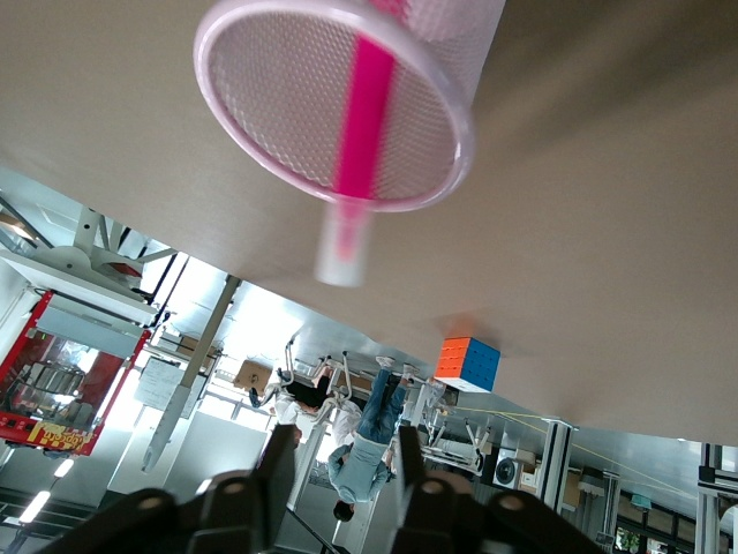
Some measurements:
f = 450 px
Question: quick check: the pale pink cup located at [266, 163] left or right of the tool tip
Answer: left

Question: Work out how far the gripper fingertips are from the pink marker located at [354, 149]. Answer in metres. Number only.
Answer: 0.108

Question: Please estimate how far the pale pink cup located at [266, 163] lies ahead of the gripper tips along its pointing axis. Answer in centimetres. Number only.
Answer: 1.3

